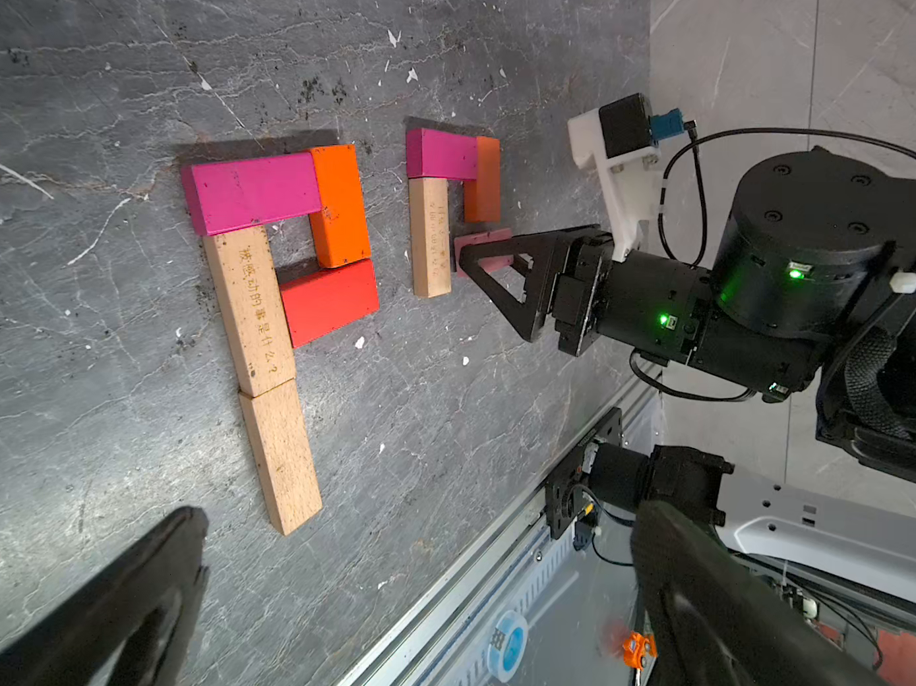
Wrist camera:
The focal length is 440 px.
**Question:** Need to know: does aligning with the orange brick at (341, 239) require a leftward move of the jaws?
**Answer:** yes

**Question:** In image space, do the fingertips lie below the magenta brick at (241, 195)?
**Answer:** yes

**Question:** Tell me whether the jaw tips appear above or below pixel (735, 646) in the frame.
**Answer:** above

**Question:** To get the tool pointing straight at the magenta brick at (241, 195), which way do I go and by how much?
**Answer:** left by 8.0 cm / up by 3.3 cm

